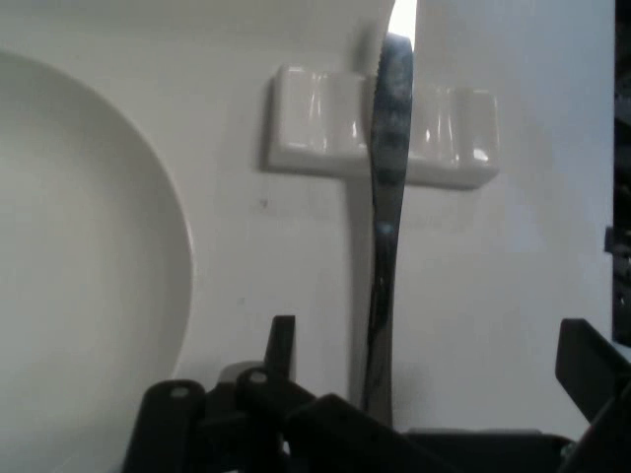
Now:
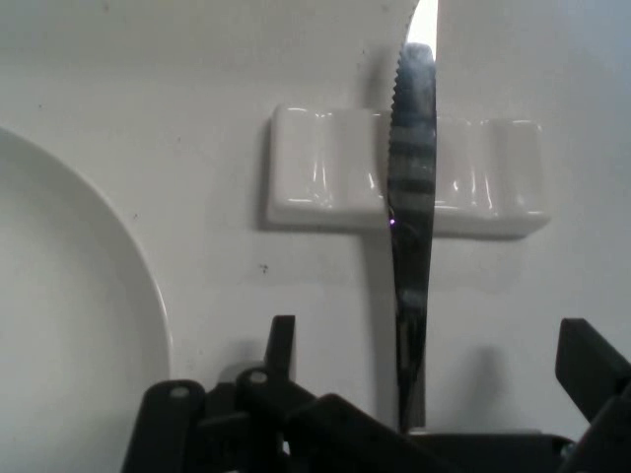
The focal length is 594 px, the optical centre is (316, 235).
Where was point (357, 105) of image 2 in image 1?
[347, 69]
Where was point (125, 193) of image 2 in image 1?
[148, 134]
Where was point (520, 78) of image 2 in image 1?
[481, 56]
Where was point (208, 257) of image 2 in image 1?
[218, 192]
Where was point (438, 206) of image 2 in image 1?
[411, 156]
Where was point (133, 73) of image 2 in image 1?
[156, 30]
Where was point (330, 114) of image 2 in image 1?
[325, 77]
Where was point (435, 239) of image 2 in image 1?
[407, 186]
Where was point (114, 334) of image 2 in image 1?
[141, 249]
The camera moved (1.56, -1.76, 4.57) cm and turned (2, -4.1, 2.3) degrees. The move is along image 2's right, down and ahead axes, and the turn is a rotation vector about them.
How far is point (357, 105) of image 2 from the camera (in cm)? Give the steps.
In image 1: (347, 69)
Lens distortion: small
Corrected for the turn = (347, 69) rotated by (-2, 4.1, -2.3) degrees = (383, 88)
Disparity in x = 383 - 357 = 26 px
Pixels from centre = 383 - 316 = 67 px
Depth = (focal length · move right - pixels from centre · move ahead) / disparity = (594 · 1.56 - 67 · 4.57) / 26 = (926.64 - 306.19) / 26 = 620.45 / 26 = 23.9 cm
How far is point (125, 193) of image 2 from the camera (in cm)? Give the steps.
In image 1: (148, 134)
Lens distortion: small
Corrected for the turn = (148, 134) rotated by (-2, 4.1, -2.3) degrees = (190, 163)
Disparity in x = 190 - 125 = 65 px
Pixels from centre = 190 - 316 = -126 px
Depth = (focal length · move right - pixels from centre · move ahead) / disparity = (594 · 1.56 - (-126) · 4.57) / 65 = (926.64 - (-575.82)) / 65 = 1502.46 / 65 = 23.1 cm
